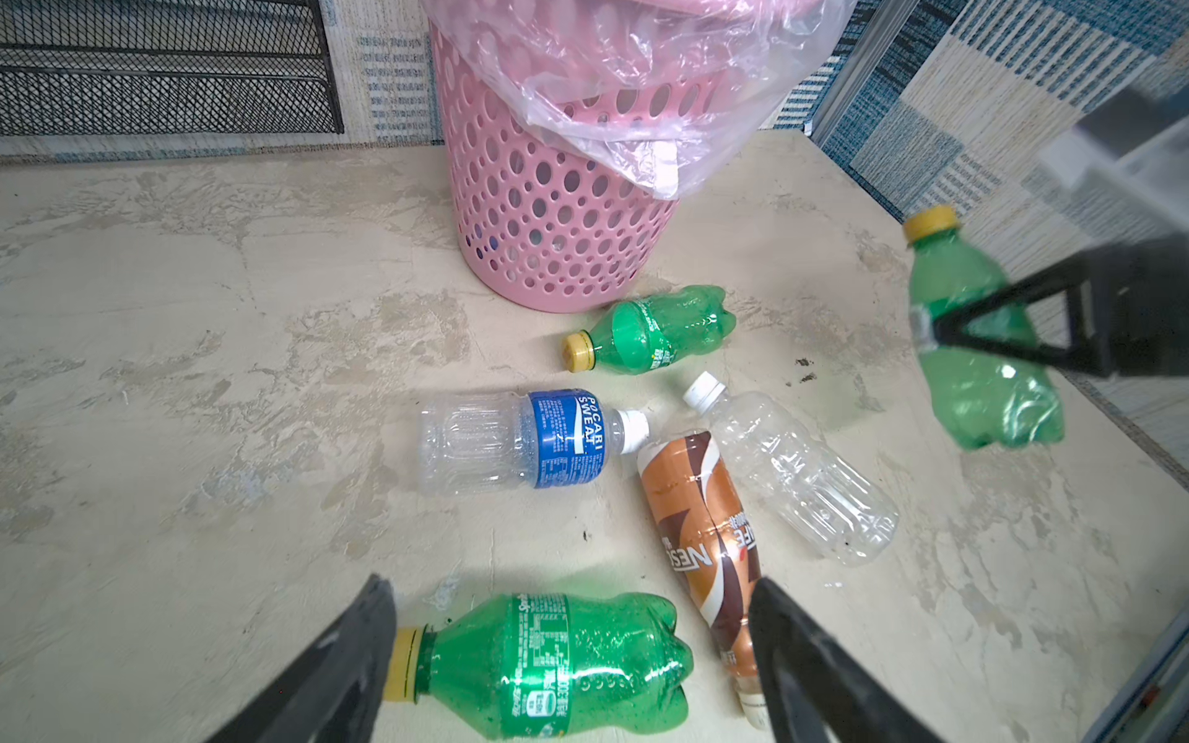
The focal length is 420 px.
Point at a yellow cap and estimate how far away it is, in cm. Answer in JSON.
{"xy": [926, 225], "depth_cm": 27.9}
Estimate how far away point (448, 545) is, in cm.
27.6
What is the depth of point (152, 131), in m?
0.39
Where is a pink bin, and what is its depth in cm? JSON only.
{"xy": [559, 228], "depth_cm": 30.5}
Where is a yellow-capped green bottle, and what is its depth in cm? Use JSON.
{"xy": [650, 331], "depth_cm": 33.5}
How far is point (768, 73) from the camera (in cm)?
21.4
